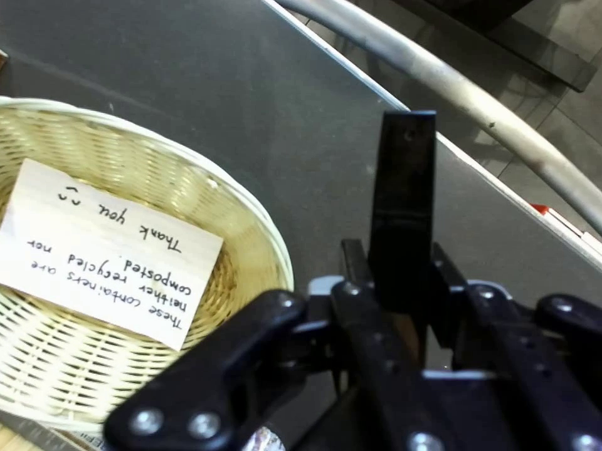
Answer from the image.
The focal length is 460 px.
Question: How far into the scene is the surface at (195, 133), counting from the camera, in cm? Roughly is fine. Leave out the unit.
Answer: 29

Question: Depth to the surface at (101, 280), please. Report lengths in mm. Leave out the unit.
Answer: 285

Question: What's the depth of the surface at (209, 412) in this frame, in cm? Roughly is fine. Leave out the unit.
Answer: 8

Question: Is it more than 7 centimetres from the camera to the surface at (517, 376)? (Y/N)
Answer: Y.

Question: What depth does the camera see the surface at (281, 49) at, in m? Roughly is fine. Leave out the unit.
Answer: 0.28

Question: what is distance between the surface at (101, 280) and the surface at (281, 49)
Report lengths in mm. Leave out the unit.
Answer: 181

